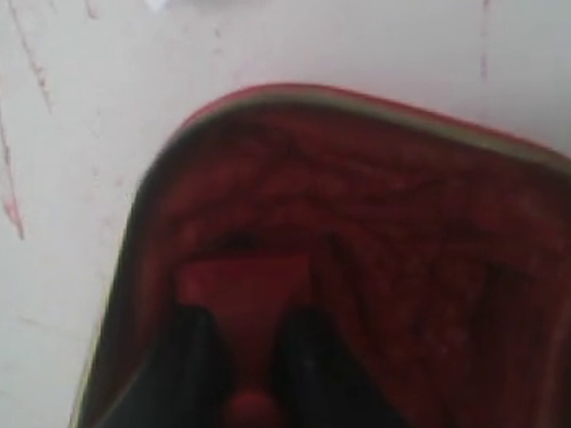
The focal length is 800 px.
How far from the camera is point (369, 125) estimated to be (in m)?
0.137

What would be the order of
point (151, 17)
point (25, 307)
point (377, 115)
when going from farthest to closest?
point (25, 307) → point (151, 17) → point (377, 115)

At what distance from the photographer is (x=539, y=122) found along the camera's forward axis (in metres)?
0.147

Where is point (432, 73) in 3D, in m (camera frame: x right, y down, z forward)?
(0.027, -0.026, 0.150)

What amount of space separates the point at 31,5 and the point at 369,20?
7.2 centimetres

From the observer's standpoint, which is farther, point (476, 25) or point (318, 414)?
point (476, 25)

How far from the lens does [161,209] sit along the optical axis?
137mm

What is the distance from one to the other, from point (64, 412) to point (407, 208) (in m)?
0.098

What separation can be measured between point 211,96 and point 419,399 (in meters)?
0.070

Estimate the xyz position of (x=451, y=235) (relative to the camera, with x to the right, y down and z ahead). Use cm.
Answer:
(2.8, 0.4, 13.8)

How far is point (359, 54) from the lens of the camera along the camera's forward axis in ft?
0.499

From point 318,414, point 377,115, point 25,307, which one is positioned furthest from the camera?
point 25,307

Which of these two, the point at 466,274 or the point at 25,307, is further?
the point at 25,307

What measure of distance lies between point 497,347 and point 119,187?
0.083 metres

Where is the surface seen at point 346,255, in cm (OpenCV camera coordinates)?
(1.0, 0.7, 13.9)

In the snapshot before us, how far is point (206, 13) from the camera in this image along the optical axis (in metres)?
0.158

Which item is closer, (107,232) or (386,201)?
(386,201)

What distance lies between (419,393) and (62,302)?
0.084 m

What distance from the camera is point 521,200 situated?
0.445ft

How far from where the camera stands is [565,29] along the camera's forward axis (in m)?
0.144

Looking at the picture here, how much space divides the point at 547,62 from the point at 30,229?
11.3 cm

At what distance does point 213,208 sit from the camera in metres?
0.138

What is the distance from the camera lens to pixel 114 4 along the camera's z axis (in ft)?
0.535
